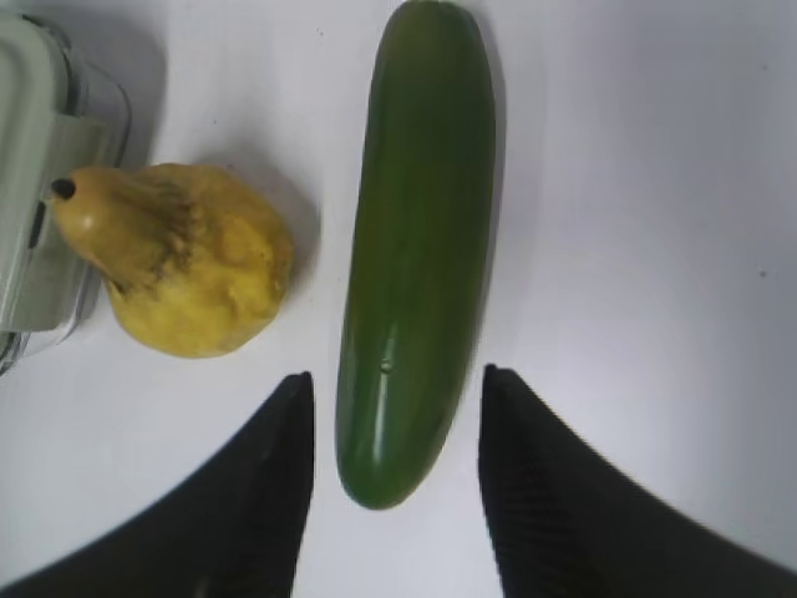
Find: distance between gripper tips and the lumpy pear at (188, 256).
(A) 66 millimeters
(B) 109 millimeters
(B) 109 millimeters
